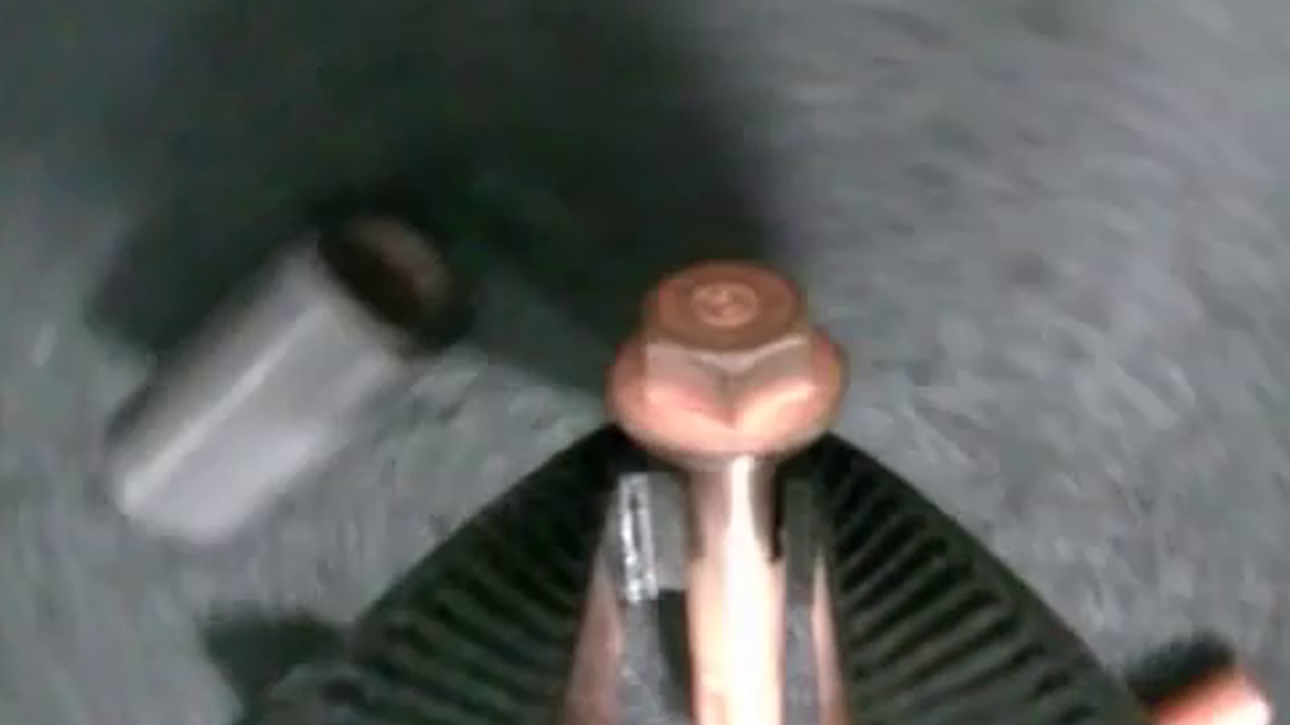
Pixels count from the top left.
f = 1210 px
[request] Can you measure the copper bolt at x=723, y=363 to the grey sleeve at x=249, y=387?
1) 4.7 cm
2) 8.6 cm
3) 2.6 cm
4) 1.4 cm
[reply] 1)
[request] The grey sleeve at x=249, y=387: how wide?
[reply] 1.8 cm
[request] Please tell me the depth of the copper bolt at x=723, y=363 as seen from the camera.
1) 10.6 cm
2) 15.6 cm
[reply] 1)
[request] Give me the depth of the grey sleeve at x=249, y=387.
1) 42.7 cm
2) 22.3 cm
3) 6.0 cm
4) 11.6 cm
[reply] 4)
